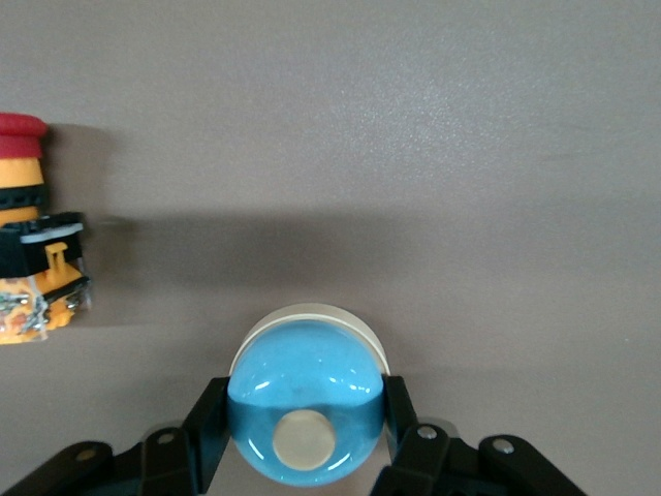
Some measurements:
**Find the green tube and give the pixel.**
No green tube in view, so I can't say.

**Length of the straight line joining the blue bell near <306, 408> and the surface at <198, 472>? I need it in millimeters. Tell me briefly.**
About 36 mm apart.

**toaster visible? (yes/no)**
No

